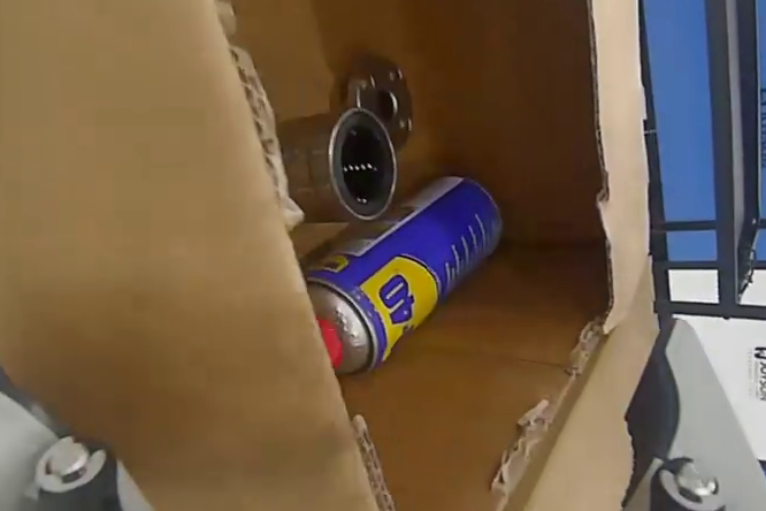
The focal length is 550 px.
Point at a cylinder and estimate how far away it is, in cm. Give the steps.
Position in the image: (337, 159)
Edges: (330, 115), (352, 220)
Apparent span = √((352 - 330)² + (220 - 115)²) = 107 px
True span ≈ 5.0 cm
Depth = focal length × true span / apparent span = 550 × 5.0 / 107 = 25.7 cm
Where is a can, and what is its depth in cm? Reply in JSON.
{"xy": [377, 285], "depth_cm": 28.5}
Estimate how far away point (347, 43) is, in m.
0.342
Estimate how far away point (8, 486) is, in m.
0.076
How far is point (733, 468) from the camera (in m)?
0.091
